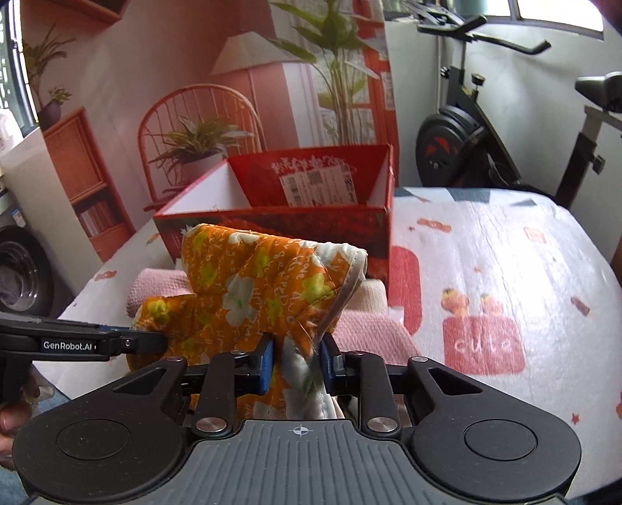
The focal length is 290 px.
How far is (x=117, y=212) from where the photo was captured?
2.980ft

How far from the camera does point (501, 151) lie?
78.3cm

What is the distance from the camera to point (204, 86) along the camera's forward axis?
2.475 feet

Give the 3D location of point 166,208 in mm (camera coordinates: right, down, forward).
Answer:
(-192, -94, 394)

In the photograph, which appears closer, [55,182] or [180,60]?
[180,60]

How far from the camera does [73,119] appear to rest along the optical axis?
660 mm

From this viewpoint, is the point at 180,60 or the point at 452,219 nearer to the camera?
the point at 452,219

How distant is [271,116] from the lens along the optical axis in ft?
2.864

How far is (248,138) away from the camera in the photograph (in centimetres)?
90.1

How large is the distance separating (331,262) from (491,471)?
116mm

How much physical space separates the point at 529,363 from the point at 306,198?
0.451 meters

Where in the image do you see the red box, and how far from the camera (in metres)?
(280,217), 0.307 metres

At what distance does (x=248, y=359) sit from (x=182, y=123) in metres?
0.945

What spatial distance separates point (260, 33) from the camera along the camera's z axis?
2.247ft

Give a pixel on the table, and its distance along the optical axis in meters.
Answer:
(482, 343), 0.268 meters

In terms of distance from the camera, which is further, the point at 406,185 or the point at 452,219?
the point at 406,185

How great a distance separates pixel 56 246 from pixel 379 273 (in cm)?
162.1

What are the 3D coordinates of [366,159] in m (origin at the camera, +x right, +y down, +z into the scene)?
(0.116, -0.189, 0.456)

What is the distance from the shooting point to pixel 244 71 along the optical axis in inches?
29.80
